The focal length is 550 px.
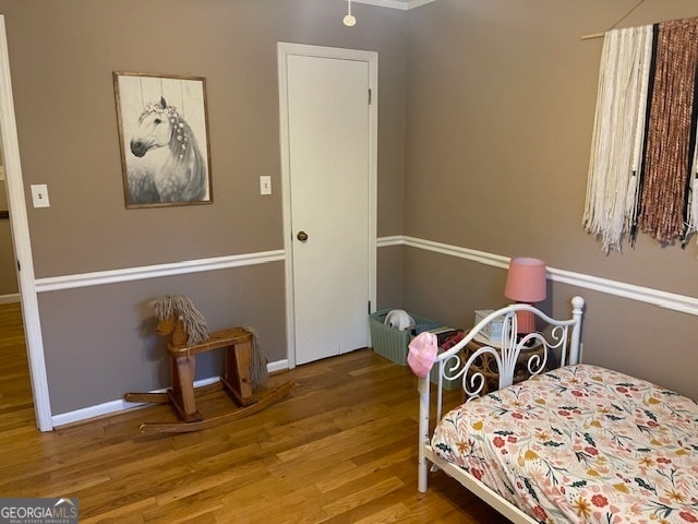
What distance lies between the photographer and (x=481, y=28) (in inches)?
126

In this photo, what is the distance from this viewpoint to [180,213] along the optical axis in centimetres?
311

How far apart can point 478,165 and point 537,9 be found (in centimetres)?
89

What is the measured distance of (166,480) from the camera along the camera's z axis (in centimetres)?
251

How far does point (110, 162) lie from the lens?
287 centimetres

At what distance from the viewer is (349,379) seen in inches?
140

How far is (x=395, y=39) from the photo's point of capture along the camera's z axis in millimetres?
3705

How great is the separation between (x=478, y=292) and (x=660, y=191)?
1.28 m

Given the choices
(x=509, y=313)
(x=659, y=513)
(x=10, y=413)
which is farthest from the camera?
(x=10, y=413)

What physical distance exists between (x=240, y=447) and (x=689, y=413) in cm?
202

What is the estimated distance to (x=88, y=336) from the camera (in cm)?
297

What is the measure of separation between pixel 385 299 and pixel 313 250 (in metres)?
0.76

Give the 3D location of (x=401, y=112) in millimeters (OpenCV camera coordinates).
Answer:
(370, -1040, 3846)

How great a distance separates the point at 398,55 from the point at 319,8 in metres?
0.67

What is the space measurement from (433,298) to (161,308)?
6.00 feet

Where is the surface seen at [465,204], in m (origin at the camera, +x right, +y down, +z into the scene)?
(0.73, -0.36, 3.47)

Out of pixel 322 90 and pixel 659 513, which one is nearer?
pixel 659 513

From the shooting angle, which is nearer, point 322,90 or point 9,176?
point 9,176

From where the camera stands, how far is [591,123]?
2.68m

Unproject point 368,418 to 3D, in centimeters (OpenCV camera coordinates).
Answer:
(11, 87, 305)

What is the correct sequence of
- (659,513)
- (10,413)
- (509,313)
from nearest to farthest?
(659,513) → (509,313) → (10,413)

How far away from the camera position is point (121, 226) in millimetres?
2951

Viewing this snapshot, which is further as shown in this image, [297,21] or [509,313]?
[297,21]
